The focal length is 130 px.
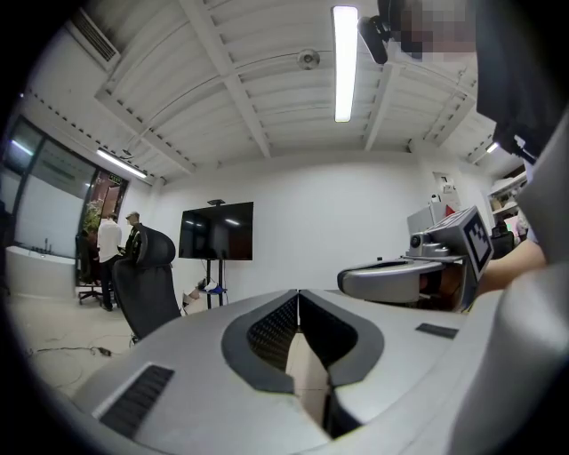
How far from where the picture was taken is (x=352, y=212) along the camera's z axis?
5.522 ft

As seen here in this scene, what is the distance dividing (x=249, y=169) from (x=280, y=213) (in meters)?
1.012

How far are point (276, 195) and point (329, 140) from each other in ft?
4.166

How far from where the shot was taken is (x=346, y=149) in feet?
6.333

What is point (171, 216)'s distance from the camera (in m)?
2.223

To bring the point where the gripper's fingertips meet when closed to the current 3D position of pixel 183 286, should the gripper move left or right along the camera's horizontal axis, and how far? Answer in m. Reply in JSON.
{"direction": "left", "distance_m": 1.100}

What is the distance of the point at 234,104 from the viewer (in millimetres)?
1270

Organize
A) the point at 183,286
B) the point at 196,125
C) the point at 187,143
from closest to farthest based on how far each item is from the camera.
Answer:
the point at 183,286
the point at 196,125
the point at 187,143

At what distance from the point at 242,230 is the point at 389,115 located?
8.311ft

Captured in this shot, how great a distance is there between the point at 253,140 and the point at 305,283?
224.3cm

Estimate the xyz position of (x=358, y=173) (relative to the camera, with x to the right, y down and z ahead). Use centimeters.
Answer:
(95.3, -73.7, 179.9)

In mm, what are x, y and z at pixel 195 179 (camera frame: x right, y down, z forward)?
(-2028, -920, 2321)

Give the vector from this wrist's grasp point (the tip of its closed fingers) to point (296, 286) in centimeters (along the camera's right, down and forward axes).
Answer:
(2.5, 73.4, 147.1)

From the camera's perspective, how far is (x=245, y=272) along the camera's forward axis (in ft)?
5.643

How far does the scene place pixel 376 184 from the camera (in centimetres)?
171.8

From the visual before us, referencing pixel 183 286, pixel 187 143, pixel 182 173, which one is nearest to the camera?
pixel 183 286

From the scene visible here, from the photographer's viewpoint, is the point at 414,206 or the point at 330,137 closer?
the point at 414,206

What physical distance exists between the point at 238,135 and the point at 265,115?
56.3cm

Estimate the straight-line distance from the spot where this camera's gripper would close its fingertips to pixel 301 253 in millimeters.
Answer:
1595

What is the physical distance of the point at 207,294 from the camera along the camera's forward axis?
1.438 meters

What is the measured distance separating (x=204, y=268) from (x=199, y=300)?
783mm

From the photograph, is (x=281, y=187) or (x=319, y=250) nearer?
(x=319, y=250)

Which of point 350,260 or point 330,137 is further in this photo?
point 330,137

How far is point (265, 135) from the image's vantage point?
1.812 meters

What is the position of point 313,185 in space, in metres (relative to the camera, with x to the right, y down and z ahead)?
(0.279, -0.550, 1.862)

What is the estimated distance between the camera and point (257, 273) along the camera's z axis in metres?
1.694

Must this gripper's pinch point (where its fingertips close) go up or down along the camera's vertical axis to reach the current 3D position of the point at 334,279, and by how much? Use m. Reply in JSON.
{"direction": "down", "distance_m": 0.628}
